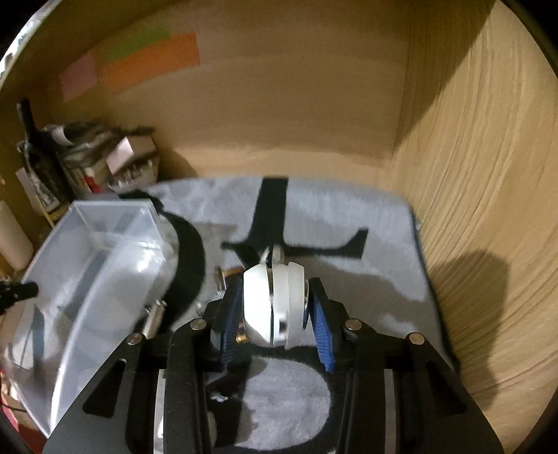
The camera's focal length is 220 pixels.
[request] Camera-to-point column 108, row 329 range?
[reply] Approximately 0.166 m
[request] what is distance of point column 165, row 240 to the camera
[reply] Approximately 0.224 m
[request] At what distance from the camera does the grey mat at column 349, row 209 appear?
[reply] Approximately 0.272 m
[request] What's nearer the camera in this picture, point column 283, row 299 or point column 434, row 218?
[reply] Point column 283, row 299
